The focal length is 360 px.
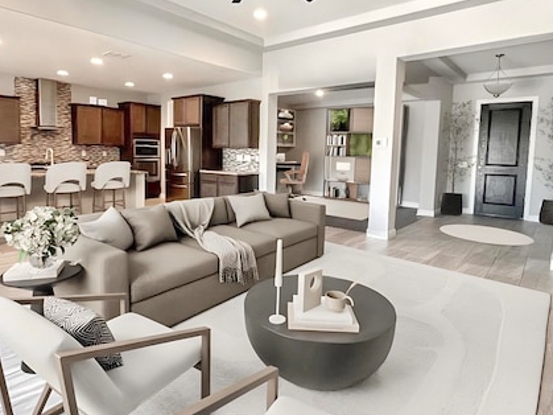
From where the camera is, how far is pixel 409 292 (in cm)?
340

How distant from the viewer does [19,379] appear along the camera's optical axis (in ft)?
6.81

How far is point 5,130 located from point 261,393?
7.35m

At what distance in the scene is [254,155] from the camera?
291 inches

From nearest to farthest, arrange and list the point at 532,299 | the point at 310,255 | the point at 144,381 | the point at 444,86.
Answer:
the point at 144,381 → the point at 532,299 → the point at 310,255 → the point at 444,86

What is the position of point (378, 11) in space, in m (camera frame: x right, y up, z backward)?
(1.39, 2.70, -4.76)

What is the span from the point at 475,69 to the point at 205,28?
5.16m

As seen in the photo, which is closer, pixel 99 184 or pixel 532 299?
pixel 532 299

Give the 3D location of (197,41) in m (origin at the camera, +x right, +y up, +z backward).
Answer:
(-1.22, 2.55, -5.31)

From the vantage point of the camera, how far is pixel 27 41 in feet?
14.9

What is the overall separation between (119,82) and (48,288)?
20.9 feet

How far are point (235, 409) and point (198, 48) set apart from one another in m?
4.99

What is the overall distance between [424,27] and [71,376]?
17.4 feet

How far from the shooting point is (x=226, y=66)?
19.3 ft

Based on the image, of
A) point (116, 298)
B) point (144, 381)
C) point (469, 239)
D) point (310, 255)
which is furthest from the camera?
point (469, 239)

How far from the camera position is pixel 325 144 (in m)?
9.85

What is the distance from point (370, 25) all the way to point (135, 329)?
5.04m

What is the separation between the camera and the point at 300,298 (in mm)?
2046

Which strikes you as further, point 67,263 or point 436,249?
point 436,249

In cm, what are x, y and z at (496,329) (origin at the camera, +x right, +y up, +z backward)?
(162, -89, -277)

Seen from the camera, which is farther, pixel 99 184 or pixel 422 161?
pixel 422 161

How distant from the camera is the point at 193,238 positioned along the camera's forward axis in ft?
11.1

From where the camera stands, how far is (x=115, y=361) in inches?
58.1
